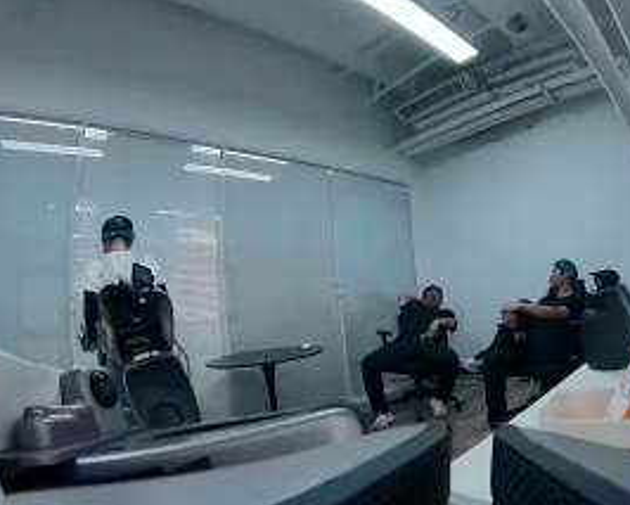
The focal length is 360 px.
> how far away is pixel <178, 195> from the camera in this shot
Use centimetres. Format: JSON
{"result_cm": 304.0}
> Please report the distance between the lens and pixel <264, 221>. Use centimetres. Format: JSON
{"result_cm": 333.4}
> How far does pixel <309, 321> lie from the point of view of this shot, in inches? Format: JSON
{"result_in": 133.4}
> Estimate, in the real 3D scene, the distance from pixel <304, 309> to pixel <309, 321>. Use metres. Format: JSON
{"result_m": 0.117}
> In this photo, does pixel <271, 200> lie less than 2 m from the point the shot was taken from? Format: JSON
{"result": false}
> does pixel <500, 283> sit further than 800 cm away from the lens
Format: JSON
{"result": false}
